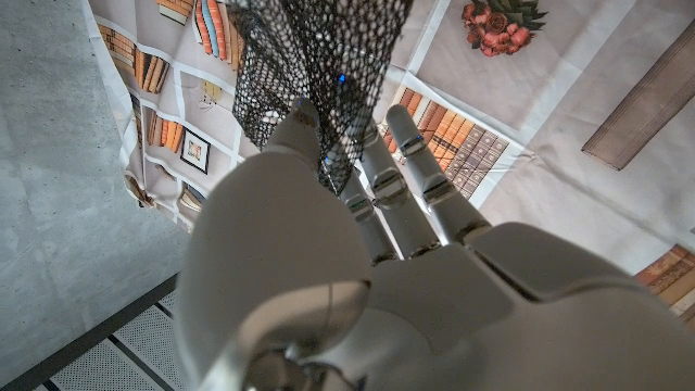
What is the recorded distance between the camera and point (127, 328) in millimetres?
1136

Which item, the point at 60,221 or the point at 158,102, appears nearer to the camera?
the point at 158,102

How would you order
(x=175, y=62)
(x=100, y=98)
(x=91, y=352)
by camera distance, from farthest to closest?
(x=91, y=352), (x=100, y=98), (x=175, y=62)

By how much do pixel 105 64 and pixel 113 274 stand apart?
0.84 meters

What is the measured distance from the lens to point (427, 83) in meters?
0.38

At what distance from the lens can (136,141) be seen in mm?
756

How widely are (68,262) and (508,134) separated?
1377mm

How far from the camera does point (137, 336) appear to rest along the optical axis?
1125 mm

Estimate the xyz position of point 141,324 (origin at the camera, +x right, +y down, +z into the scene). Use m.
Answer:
(-0.970, 0.545, 1.170)

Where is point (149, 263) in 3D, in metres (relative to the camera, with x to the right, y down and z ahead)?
(-0.972, 0.285, 1.219)

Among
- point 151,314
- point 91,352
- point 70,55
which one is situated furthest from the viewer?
point 151,314

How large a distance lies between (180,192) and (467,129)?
808 millimetres

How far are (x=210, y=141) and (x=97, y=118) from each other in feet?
1.54

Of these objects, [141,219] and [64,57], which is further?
[141,219]

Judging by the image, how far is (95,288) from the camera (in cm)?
101.2

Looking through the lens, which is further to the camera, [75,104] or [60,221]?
[60,221]

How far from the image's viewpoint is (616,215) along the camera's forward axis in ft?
1.08

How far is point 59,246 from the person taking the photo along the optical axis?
2.726ft

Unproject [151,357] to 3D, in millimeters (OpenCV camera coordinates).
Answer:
(-850, 640, 1078)

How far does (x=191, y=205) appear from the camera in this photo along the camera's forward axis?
76.1 cm

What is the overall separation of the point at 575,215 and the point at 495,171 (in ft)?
0.39

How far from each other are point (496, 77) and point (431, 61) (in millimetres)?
93

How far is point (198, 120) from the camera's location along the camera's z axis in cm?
62.9
